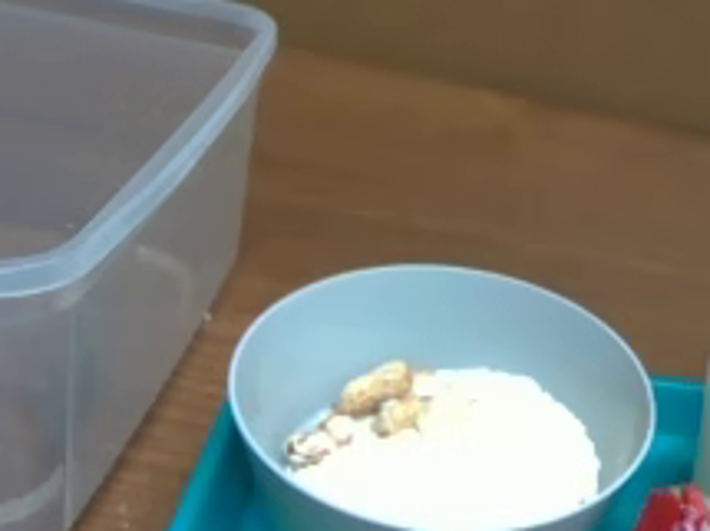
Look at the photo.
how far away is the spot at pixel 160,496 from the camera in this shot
33.2 cm
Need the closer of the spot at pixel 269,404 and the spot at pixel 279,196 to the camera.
the spot at pixel 269,404
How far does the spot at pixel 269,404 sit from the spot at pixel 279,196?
17.6 cm
